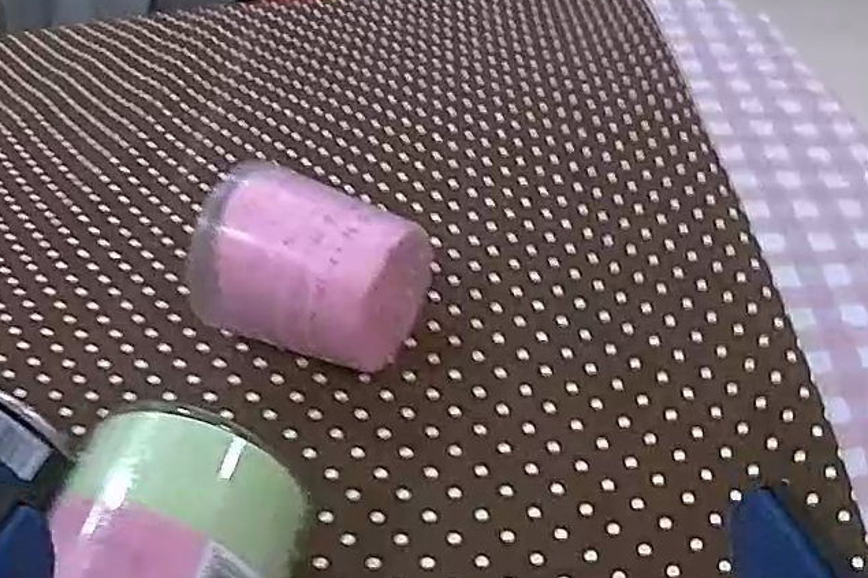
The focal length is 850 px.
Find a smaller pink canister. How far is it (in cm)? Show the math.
Location: (308, 269)
Opposite edges: (197, 230), (423, 305)
Size in pixels = √((423 − 197)² + (305 − 230)²) = 238 px
Actual size ≈ 8.4 cm
Distance from the camera = focal length × actual size ÷ size in pixels = 850 × 8.4 ÷ 238 = 30.0 cm
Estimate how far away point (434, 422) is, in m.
0.283
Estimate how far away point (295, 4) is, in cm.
58.2
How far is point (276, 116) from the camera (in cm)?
46.0
